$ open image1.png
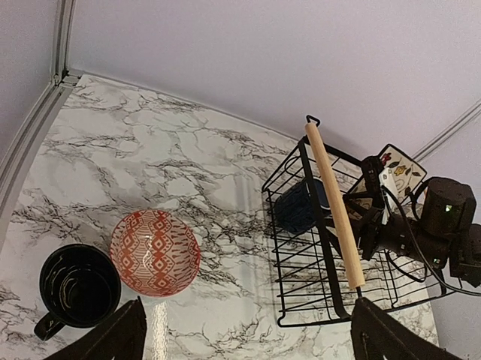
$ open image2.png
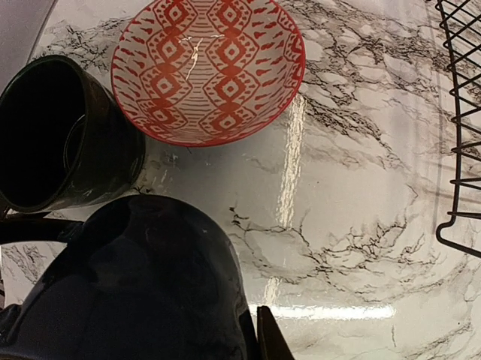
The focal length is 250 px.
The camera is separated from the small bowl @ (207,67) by 17.7 cm.
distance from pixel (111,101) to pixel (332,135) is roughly 15.7 cm
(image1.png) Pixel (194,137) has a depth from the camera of 51.6 cm.
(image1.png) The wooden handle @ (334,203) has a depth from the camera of 29.5 cm.
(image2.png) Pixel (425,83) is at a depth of 18.8 cm.
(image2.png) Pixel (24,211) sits 9.2 cm from the camera.
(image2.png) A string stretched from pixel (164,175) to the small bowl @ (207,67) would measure 8.8 cm.
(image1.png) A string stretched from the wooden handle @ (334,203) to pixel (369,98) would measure 48.8 cm.
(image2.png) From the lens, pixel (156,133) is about 13.0 cm away.
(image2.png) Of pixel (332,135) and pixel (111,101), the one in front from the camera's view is pixel (111,101).
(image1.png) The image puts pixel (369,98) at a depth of 62.6 cm.
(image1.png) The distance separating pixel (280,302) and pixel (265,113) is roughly 46.6 cm.
